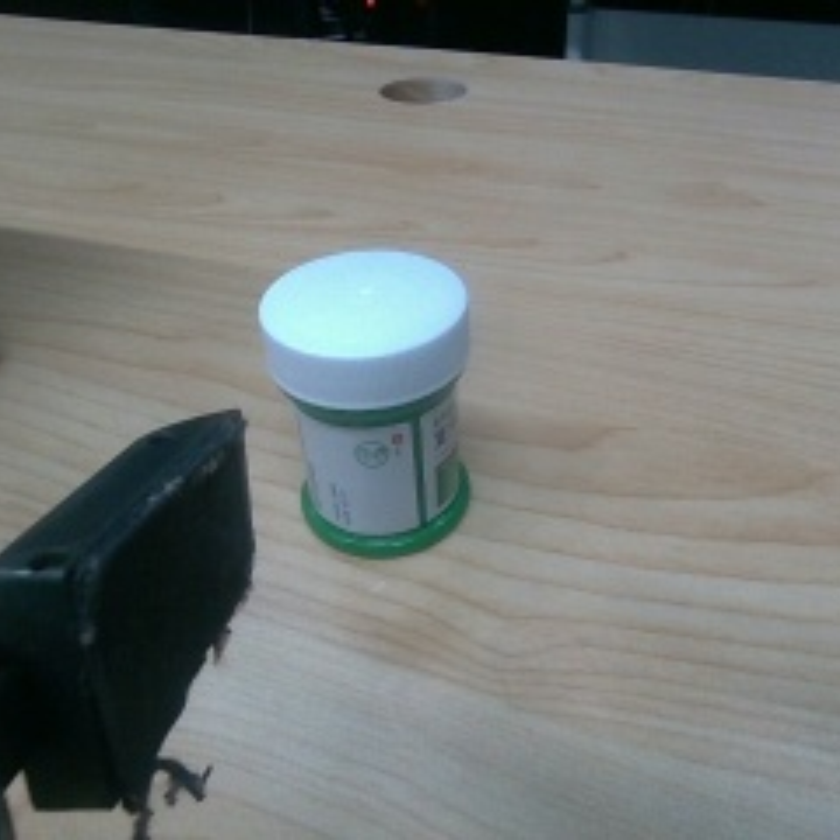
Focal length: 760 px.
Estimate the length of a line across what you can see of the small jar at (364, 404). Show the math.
Real span ≈ 6.4 cm
Opposite edges: (364, 253), (364, 554)
Span in the image = 554 - 253 = 301 px
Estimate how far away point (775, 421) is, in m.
0.202
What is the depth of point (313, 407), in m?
0.142
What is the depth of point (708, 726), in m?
0.136
